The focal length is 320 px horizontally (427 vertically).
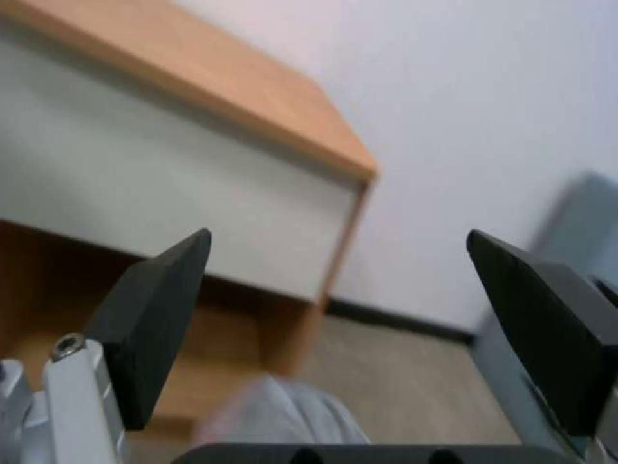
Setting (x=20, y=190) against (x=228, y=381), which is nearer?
(x=20, y=190)

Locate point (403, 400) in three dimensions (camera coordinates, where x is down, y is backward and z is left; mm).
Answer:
(324, -809, -240)

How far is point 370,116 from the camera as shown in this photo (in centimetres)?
68.4

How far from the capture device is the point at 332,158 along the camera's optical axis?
0.32 m

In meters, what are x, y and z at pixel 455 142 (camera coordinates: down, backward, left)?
(-0.165, -0.768, -0.355)

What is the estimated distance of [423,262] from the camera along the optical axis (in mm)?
915

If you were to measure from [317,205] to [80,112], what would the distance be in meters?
0.23

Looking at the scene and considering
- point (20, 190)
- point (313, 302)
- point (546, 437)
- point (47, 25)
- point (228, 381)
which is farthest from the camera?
point (546, 437)

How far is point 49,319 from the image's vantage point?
47.1cm

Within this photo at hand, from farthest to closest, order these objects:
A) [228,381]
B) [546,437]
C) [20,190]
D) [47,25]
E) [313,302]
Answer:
[546,437] > [228,381] > [313,302] > [20,190] > [47,25]

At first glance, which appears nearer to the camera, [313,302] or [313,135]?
[313,135]

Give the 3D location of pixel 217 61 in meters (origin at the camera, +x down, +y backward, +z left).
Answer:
(-0.139, -0.340, 0.101)

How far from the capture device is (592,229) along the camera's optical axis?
0.86m

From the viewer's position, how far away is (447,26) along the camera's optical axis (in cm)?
64.5

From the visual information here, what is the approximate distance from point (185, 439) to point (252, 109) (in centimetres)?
41.4

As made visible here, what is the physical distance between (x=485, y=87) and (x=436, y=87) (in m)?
0.13

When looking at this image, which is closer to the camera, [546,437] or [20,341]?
[20,341]

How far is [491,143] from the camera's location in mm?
796

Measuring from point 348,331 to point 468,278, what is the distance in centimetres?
41.8

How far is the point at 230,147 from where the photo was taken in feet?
1.01

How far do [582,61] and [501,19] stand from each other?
0.898ft

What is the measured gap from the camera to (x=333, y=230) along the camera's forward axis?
38.0cm

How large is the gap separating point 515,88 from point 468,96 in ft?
0.42
